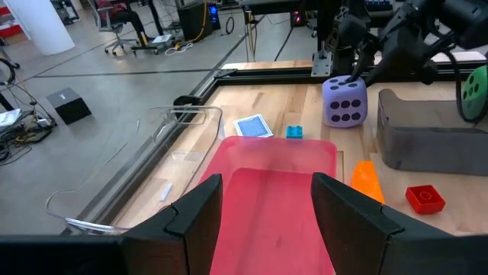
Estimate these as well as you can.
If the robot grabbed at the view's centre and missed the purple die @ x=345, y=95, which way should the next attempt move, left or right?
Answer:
right
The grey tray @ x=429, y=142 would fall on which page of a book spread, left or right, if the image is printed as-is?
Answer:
right
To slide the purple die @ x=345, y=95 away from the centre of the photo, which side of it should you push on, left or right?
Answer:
left
